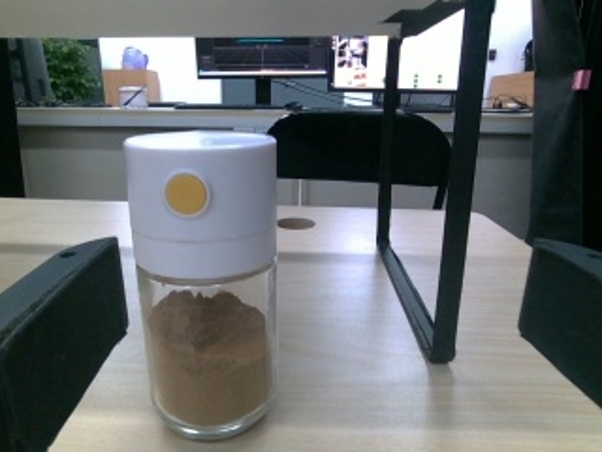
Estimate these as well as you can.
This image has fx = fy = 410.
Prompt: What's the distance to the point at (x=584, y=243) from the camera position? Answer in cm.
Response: ~124.8cm

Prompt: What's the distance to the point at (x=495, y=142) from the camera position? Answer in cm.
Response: ~155.6cm

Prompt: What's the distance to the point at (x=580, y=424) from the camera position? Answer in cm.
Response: ~19.6cm

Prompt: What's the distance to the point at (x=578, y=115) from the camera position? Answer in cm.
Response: ~117.6cm

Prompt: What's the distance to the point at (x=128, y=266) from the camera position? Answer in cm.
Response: ~36.4cm

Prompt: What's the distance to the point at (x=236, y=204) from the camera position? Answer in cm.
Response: ~14.4cm

